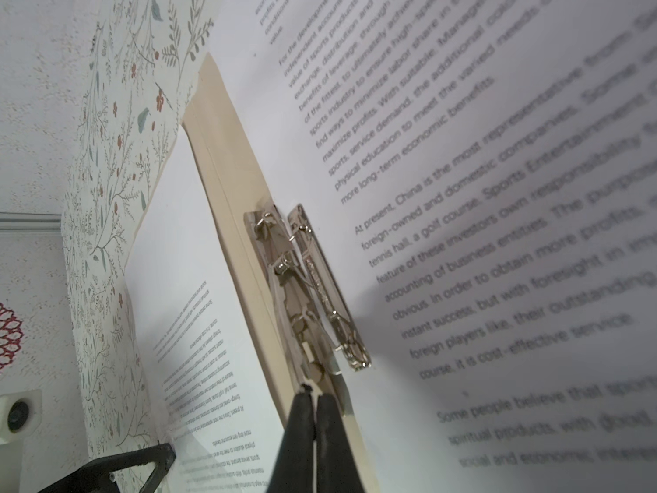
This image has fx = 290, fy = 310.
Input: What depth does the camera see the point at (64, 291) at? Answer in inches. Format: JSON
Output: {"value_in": 27.1}
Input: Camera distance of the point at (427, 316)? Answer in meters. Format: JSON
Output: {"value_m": 0.098}
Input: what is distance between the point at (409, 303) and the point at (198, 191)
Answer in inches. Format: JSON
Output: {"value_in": 6.3}
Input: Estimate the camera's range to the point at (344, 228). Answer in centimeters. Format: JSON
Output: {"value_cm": 11.7}
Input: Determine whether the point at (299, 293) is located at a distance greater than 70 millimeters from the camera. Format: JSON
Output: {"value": true}
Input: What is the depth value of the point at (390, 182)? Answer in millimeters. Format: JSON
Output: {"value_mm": 104}
